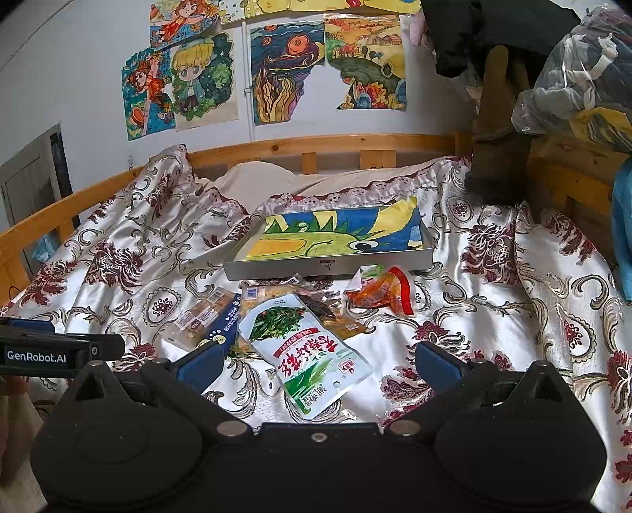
Judging by depth only, is the brown boot at (496, 130) nearer to the viewer than the dark blue sachet at (224, 319)? Yes or no?
No
i need the depth for the spot at (424, 120)
No need to be exact.
That's 88 cm.
Let me know the depth of the shallow grey tray at (328, 270). No need to be exact.
That's 47 cm.
How far off is the white-green vegetable pouch at (307, 347) from whoever took this picture? No need to be exact.
Roughly 32 cm from the viewpoint.
Please report the distance between the lens and the spot at (320, 306). No need to be exact.
Roughly 41 cm from the viewpoint.
Camera-wise, the wooden bed rail at (323, 143) or the orange-red packet at (380, 293), which is closer?
The nearer one is the orange-red packet.
When you look at this picture and think about how far things are from the camera, which would you say is nearer, the spot at (518, 176) or the spot at (254, 343)?
the spot at (254, 343)
